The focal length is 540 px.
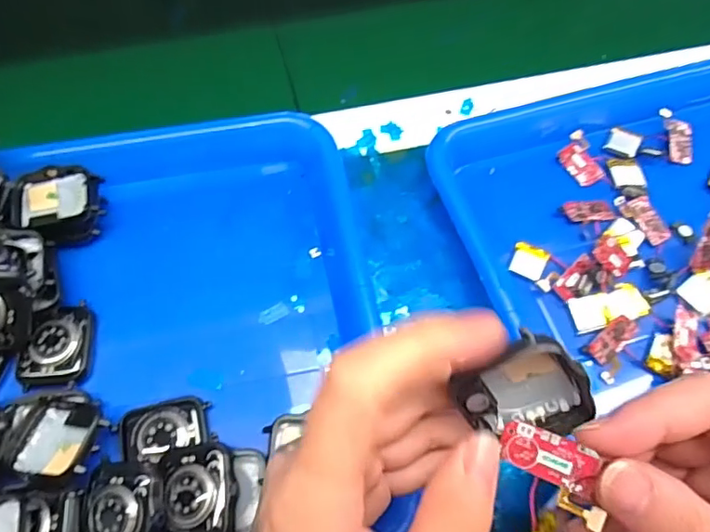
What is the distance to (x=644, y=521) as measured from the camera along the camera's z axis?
6.43 inches

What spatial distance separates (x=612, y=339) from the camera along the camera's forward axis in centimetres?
30.1

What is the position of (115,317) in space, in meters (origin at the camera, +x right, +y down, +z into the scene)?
(-0.134, 0.028, 0.295)

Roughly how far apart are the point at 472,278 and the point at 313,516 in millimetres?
207

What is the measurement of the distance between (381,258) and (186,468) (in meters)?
0.154

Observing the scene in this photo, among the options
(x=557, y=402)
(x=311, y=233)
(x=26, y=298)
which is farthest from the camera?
(x=311, y=233)

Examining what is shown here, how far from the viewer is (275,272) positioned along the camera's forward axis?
315 millimetres

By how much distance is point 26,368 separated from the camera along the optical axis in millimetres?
269

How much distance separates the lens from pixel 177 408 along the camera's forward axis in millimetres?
269

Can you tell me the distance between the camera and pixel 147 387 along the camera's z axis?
28.0 cm

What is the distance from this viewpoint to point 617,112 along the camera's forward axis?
0.371 m

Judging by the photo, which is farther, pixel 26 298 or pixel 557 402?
pixel 26 298

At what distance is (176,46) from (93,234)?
1.308 metres

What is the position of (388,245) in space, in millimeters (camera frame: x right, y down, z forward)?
(20, -12, 325)

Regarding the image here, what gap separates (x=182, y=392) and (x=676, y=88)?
36.5 cm

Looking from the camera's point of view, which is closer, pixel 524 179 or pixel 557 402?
pixel 557 402

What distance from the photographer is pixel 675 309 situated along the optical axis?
308 mm

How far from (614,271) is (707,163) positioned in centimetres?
11.5

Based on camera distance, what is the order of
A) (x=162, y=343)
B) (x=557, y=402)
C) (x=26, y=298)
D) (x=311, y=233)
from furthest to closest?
(x=311, y=233)
(x=162, y=343)
(x=26, y=298)
(x=557, y=402)

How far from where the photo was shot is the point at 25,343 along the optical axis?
10.63 inches

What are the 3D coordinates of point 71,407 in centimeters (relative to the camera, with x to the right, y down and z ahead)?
(-14.2, 7.0, 26.3)

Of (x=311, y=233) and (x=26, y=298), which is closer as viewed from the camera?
(x=26, y=298)

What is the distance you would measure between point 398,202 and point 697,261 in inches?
6.84
